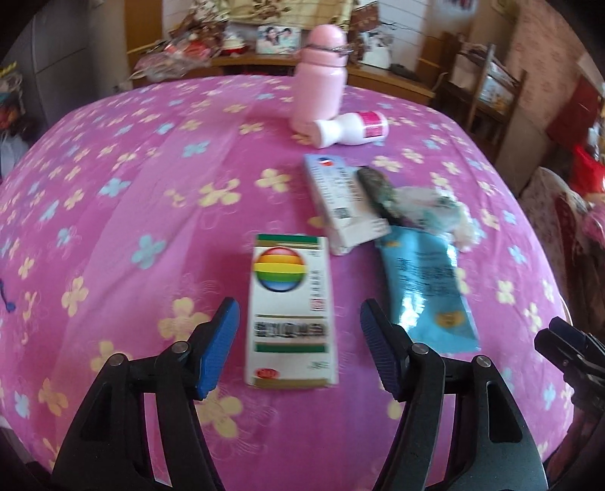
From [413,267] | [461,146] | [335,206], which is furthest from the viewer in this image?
[461,146]

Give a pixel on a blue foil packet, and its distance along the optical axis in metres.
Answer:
(427,287), 0.162 metres

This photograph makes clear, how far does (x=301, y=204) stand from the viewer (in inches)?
8.82

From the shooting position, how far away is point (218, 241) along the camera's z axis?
18.9cm

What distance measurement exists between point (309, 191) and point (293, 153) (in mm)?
76

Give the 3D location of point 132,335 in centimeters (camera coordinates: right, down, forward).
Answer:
(-12.4, 6.6, 13.2)

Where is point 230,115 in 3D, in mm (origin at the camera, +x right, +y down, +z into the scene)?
(-117, -222, 337)

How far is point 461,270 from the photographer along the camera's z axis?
198mm

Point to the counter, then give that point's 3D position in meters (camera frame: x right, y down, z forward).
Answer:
(114, 234), at (-0.187, -0.012, 0.179)

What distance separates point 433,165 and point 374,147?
0.104 meters

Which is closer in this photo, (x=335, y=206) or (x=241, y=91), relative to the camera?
(x=335, y=206)

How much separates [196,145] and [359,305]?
28.3cm

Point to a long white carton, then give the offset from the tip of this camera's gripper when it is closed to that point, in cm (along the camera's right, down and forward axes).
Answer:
[340,204], offset (3.7, -7.2, 7.1)

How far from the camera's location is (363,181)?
0.719 feet

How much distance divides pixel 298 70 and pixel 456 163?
318 millimetres

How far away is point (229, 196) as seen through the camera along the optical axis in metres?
0.221

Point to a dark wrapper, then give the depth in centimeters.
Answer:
[378,193], 20.1 centimeters

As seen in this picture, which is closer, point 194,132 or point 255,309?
point 255,309

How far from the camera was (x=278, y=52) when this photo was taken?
3.304 feet

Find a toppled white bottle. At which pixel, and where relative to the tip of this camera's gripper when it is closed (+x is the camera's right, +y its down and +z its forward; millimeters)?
(352,128), offset (70, -190, 143)

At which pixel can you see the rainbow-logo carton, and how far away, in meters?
[289, 314], 0.133 meters

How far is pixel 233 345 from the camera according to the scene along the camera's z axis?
0.466 feet

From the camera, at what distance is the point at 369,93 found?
1.680 ft
